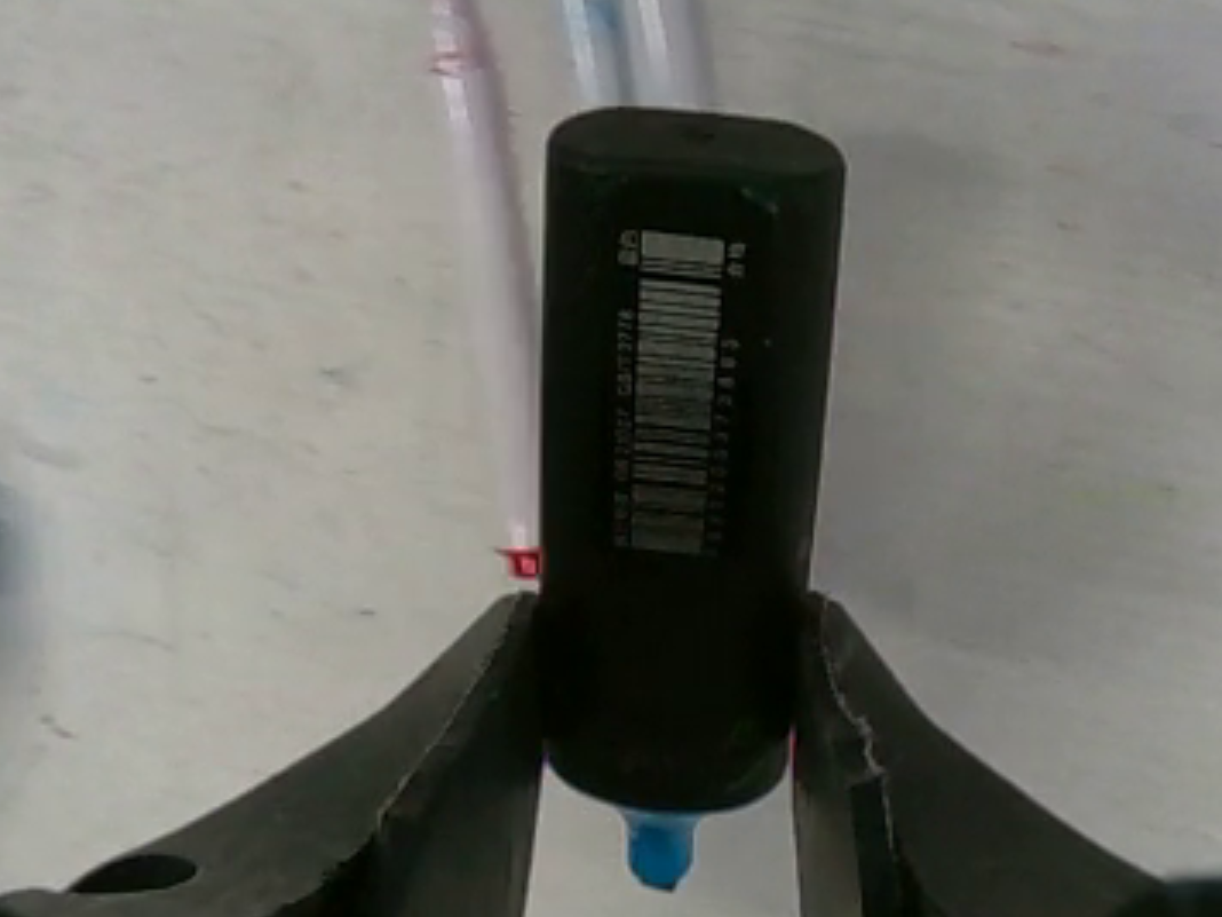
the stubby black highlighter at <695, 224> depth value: 4 in
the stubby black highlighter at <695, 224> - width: 1 in
